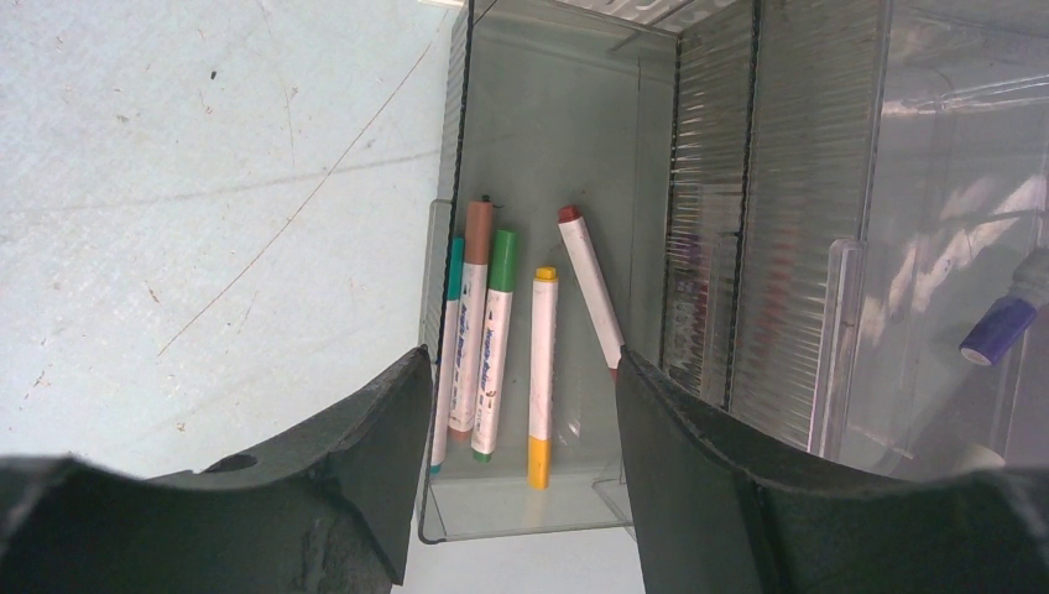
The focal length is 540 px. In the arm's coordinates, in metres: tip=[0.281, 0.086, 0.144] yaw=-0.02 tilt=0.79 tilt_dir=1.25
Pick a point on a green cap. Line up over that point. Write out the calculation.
Green cap: pixel (504, 253)
Where the gripper would land: (453, 295)
Gap right in the image ≈ 0.026 m
Gap up in the image ≈ 0.021 m
Image right, in the arm's axes = (cos(yaw), sin(yaw)) = (cos(-0.02), sin(-0.02)) = (1.000, -0.020)
Image up, in the arm's axes = (-sin(yaw), cos(yaw)) = (0.020, 1.000)
Move = gap right * image right + gap up * image up = 0.026 * (1.000, -0.020) + 0.021 * (0.020, 1.000) = (0.026, 0.020) m
Target = tip + move = (0.281, 0.086) + (0.026, 0.020) = (0.307, 0.106) m
Length of the move = sqrt(0.026^2 + 0.020^2) = 0.033 m
Lined up to begin with (within 0.02 m)? 0.033 >= 0.02, so no
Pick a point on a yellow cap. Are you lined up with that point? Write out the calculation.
Yellow cap: pixel (537, 446)
Where the gripper would land: (453, 295)
Gap right in the image ≈ 0.047 m
Gap up in the image ≈ -0.087 m
Image right, in the arm's axes = (cos(yaw), sin(yaw)) = (cos(-0.02), sin(-0.02)) = (1.000, -0.020)
Image up, in the arm's axes = (-sin(yaw), cos(yaw)) = (0.020, 1.000)
Move = gap right * image right + gap up * image up = 0.047 * (1.000, -0.020) + (-0.087) * (0.020, 1.000) = (0.045, -0.088) m
Target = tip + move = (0.281, 0.086) + (0.045, -0.088) = (0.326, -0.002) m
Length of the move = sqrt(0.045^2 + (-0.088)^2) = 0.099 m
Lined up (within 0.02 m)? 0.099 >= 0.02, so no
